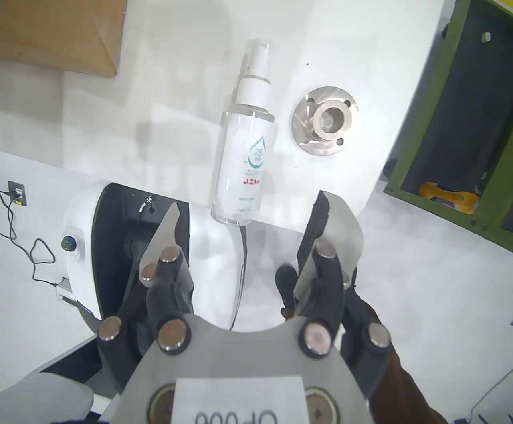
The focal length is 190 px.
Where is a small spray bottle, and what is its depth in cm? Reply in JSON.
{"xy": [250, 130], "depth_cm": 14.2}
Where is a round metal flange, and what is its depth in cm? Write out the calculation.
Pixel: (325, 118)
Opposite edges: (325, 86), (325, 155)
Apparent size = 155 - 86 = 69 px
Actual size ≈ 5.7 cm
Distance from the camera = focal length × actual size / apparent size = 190 × 5.7 / 69 = 15.7 cm
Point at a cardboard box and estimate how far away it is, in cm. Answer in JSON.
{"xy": [77, 35], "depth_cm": 12.2}
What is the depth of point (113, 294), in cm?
64.7
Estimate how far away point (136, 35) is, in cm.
15.9
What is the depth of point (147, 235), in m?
0.645
